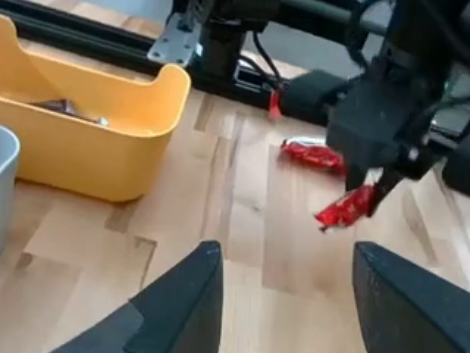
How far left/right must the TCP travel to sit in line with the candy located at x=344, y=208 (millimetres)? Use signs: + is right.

76

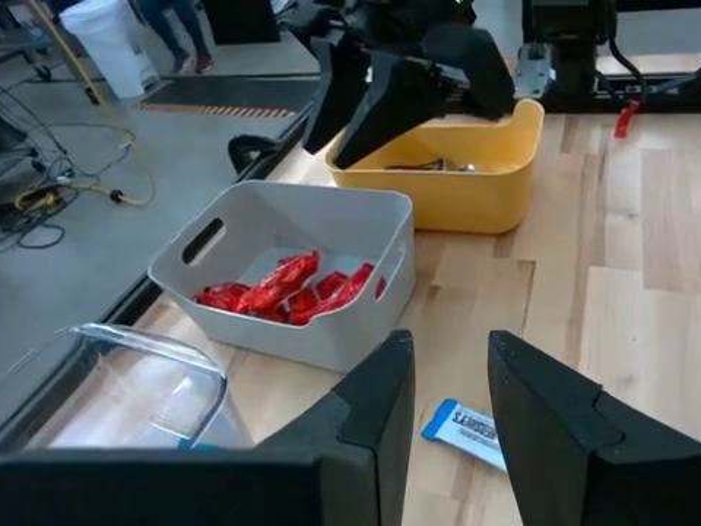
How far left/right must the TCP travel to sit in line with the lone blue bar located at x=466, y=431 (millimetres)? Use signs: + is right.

27

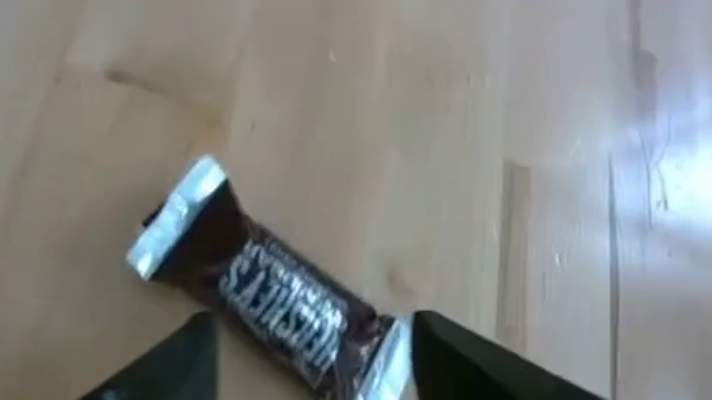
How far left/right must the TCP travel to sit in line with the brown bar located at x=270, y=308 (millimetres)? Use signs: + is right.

-12

